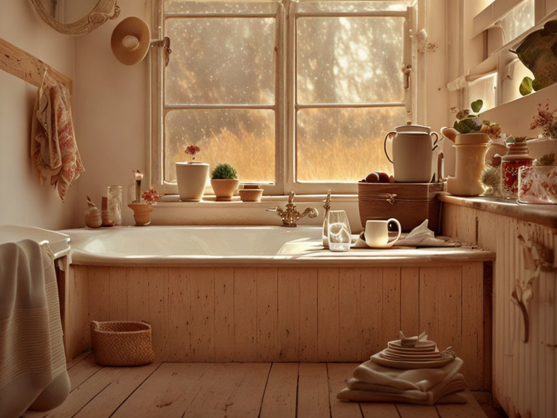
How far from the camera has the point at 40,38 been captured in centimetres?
330

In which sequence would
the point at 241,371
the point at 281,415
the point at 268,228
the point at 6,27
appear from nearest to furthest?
the point at 281,415 < the point at 241,371 < the point at 6,27 < the point at 268,228

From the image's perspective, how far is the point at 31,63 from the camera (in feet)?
10.3

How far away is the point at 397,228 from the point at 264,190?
102cm

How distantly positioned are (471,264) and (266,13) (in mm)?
2222

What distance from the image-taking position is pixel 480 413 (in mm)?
1923

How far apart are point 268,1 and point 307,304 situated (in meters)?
2.20

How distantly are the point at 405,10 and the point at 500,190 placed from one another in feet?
5.59

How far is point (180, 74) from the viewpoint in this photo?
3.91 metres

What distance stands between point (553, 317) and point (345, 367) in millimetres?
981

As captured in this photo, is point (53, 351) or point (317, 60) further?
point (317, 60)

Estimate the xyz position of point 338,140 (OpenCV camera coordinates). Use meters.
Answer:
(0.38, -0.43, 3.87)

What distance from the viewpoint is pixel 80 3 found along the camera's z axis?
375 cm

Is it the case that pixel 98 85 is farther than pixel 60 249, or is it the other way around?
pixel 98 85

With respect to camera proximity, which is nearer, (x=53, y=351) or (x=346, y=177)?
(x=53, y=351)

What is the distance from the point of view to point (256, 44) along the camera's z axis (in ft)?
12.7

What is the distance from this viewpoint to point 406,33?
151 inches

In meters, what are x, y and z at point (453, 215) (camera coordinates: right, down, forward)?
(0.86, 0.03, 3.03)

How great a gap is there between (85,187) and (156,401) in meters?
2.15

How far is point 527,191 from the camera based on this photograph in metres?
1.99

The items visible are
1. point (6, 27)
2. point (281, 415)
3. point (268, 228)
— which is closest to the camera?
point (281, 415)

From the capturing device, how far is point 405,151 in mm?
3195

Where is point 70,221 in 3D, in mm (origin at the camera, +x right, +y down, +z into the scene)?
(-1267, 74, 3754)
